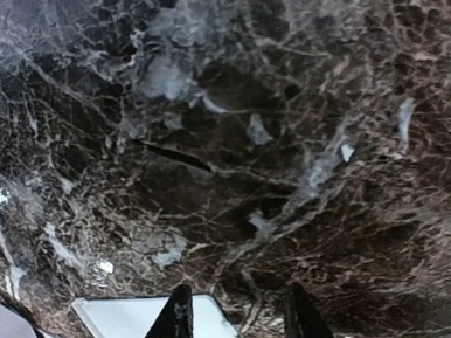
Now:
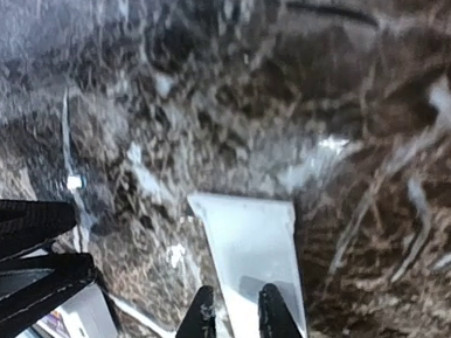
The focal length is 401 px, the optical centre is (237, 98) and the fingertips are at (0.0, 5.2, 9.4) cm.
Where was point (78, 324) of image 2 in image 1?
out of view
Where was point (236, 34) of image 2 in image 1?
[115, 161]
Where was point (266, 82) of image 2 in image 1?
[138, 197]
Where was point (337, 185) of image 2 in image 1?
[192, 268]
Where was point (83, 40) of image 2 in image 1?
[4, 140]
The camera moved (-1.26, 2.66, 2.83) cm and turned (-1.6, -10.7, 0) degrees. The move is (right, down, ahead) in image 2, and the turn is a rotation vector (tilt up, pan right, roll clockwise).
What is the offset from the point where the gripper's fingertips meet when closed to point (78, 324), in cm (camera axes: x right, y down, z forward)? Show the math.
In image 1: out of view, so can't triangulate
Depth ~ 13.1 cm
Right of the camera ~ -6.2 cm
Down from the camera ~ 8.8 cm
Offset = (right, down, depth) - fingertips = (-6.2, 8.8, 13.1) - (0.0, 5.2, 9.4) = (-6.2, 3.6, 3.7) cm
Between the fingers? no
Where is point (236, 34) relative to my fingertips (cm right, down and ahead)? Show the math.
In image 1: (115, 161)
Lens distortion: small
Without the rotation = (115, 161) rotated by (1.6, 10.7, 0) degrees = (194, 147)
Shift in y = 147 - 34 = 113 px
Pixels from centre = 147 - 98 = 49 px
Depth = (focal length * move down - pixels from centre * move ahead) / shift = (401 * 2.66 - 49 * 2.83) / 113 = (1066.66 - 138.67) / 113 = 927.99 / 113 = 8.2 cm
Right of the camera = (x - centre x) * depth / focal length = (236 - 237) * 8.2 / 401 = 0.0 cm
Down from the camera = (y - centre y) * depth / focal length = (34 - 98) * 8.2 / 401 = -1.3 cm
Offset = (right, down, depth) - fingertips = (0.0, -1.3, 8.2) - (0.0, 5.2, 9.4) = (0.0, -6.5, -1.2) cm
Between the fingers? no
